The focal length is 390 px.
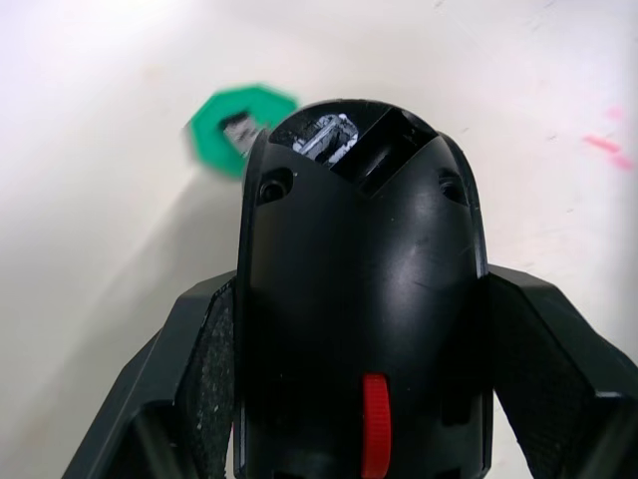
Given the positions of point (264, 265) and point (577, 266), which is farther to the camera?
point (577, 266)

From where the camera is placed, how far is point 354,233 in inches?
3.30

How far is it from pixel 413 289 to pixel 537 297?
0.023 metres

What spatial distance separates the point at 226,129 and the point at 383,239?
0.317 feet

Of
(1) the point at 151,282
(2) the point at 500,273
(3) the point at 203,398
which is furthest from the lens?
(1) the point at 151,282

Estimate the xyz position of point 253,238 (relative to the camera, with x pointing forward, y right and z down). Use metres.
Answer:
(0.086, -0.014, 0.000)

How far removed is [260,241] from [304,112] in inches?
1.52

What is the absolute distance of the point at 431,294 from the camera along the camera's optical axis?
3.19 inches

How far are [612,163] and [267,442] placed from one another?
0.574 feet

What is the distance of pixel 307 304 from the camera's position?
7.9 cm

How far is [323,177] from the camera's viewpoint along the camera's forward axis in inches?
3.53

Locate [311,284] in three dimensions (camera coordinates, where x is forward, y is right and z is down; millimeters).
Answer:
(80, -2, 9)

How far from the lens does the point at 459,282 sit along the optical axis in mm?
83

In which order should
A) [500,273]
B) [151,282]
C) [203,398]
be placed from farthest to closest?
[151,282], [500,273], [203,398]

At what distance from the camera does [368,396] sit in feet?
0.233

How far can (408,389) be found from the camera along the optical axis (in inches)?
3.00

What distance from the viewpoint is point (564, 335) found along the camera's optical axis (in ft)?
0.203

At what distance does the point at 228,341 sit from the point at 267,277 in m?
0.015

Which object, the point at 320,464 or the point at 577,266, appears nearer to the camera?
the point at 320,464

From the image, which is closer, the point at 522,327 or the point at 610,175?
the point at 522,327

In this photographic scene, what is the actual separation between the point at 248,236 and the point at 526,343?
0.059 meters

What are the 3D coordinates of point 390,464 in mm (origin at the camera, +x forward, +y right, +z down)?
(75, 14, 44)

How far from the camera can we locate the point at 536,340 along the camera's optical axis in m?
0.066
